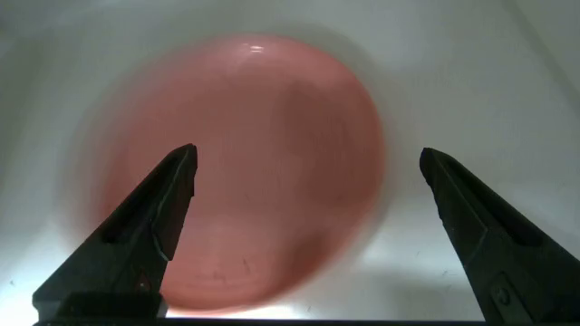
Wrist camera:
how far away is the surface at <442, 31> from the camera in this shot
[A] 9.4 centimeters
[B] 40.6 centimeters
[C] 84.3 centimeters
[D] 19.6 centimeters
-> D
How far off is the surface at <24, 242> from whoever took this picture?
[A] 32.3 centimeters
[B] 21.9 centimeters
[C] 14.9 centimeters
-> B
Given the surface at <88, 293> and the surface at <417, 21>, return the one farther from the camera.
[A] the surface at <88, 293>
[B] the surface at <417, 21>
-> B
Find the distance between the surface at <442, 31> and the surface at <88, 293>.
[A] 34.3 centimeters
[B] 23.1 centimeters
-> B
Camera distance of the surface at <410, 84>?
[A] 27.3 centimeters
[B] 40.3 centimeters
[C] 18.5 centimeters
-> C
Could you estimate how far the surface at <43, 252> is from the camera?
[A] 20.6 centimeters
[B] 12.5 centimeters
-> A
